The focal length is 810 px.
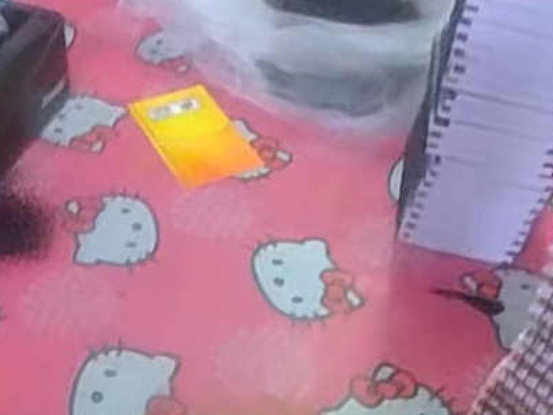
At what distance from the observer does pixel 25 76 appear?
0.658 m

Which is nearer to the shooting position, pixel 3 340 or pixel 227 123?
pixel 3 340

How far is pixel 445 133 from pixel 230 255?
186 mm

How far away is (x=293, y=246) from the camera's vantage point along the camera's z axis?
0.647 metres

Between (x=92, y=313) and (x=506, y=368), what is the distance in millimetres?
299

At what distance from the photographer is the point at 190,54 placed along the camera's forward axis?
2.639 feet

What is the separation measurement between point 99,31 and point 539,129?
1.593 feet

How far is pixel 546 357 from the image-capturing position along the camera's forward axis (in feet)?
1.258

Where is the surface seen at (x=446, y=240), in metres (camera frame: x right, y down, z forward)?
(0.133, 0.025, 0.649)

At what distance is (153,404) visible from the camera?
0.529m

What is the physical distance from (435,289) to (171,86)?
1.118 ft

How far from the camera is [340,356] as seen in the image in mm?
573

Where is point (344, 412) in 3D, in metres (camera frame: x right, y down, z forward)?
(0.044, 0.135, 0.537)

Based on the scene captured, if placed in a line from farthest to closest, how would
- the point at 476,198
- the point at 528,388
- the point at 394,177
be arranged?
the point at 394,177 → the point at 476,198 → the point at 528,388

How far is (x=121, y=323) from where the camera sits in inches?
22.62

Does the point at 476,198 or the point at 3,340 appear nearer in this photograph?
the point at 3,340

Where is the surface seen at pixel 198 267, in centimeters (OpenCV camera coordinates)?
(-6.1, 4.6, 62.2)

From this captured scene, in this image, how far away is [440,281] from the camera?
0.640 metres

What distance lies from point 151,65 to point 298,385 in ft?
1.346

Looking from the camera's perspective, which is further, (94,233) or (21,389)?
(94,233)

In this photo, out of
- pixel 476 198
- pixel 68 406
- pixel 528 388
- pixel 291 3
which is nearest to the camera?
pixel 528 388

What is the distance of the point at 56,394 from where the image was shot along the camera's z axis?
525mm

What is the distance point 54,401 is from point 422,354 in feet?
0.841
